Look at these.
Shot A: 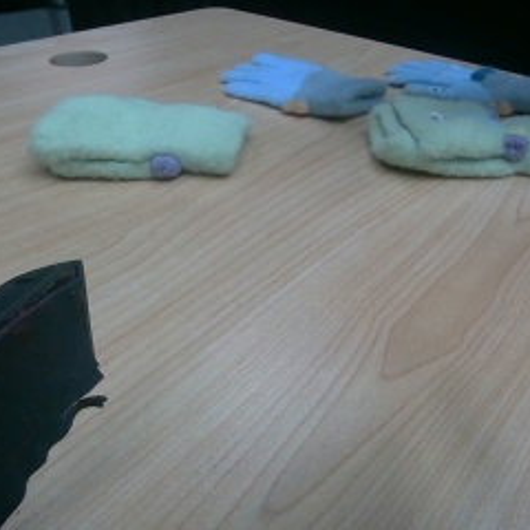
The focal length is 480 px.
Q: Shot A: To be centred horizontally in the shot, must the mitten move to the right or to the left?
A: right
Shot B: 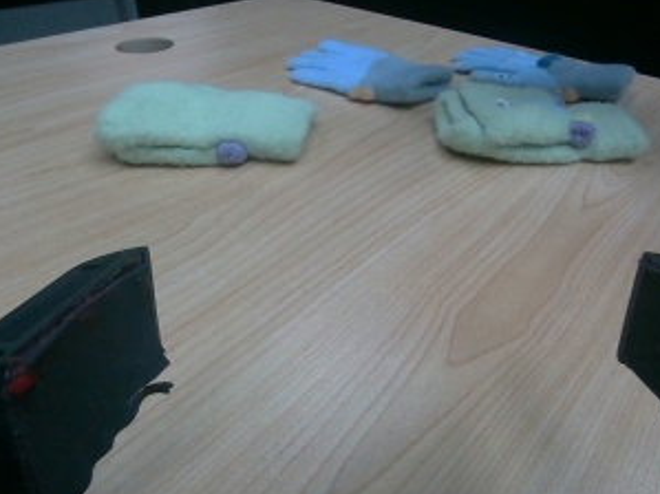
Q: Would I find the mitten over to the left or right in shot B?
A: left
